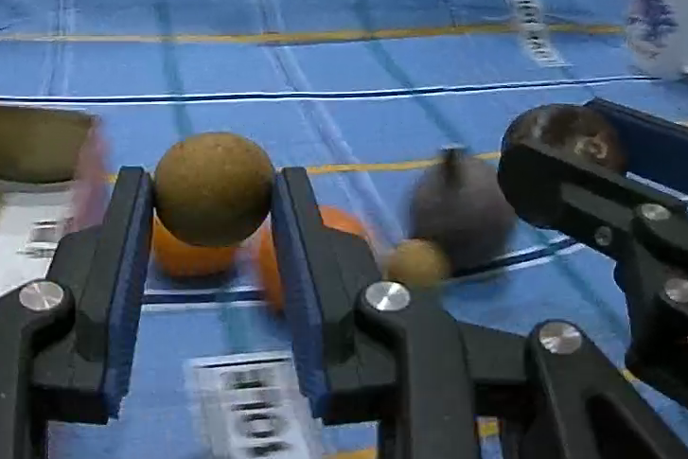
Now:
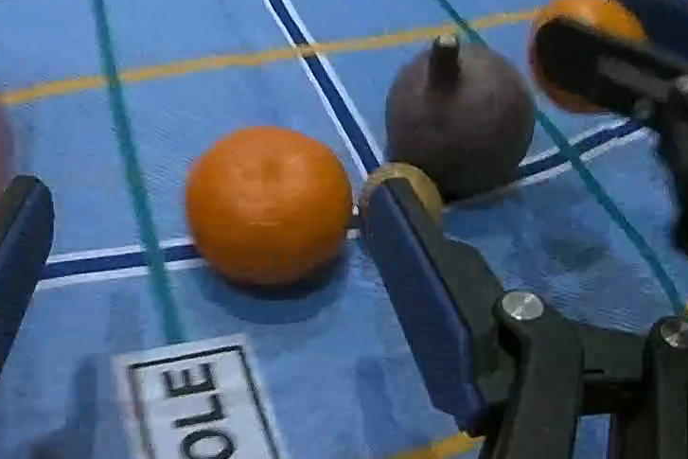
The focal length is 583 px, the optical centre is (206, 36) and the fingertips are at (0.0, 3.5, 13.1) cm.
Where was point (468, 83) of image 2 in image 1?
[466, 181]
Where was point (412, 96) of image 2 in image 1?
[426, 191]
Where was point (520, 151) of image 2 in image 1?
[503, 233]
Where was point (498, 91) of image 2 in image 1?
[486, 187]
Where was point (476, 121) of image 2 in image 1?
[470, 207]
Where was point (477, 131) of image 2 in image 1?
[471, 214]
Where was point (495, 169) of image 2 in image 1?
[486, 248]
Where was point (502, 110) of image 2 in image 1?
[488, 200]
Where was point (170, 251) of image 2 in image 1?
[239, 294]
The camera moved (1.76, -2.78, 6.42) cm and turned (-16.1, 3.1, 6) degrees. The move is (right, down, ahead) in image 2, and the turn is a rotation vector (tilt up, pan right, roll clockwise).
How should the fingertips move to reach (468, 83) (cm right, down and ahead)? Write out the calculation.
Match in image 1: (466, 181)
Lens distortion: too large to triangulate
Estimated depth: about 16.0 cm
Right of the camera: about 7.8 cm
Down from the camera: about 1.4 cm
From the fingertips = (right, down, depth) - fingertips = (7.8, 1.4, 16.0) - (0.0, 3.5, 13.1) = (7.8, -2.1, 2.9) cm
Between the fingers? no
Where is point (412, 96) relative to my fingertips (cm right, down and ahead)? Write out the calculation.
Match in image 1: (426, 191)
Lens distortion: too large to triangulate
Estimated depth: about 17.0 cm
Right of the camera: about 6.3 cm
Down from the camera: about 1.8 cm
From the fingertips = (right, down, depth) - fingertips = (6.3, 1.8, 17.0) - (0.0, 3.5, 13.1) = (6.3, -1.7, 3.9) cm
Between the fingers? no
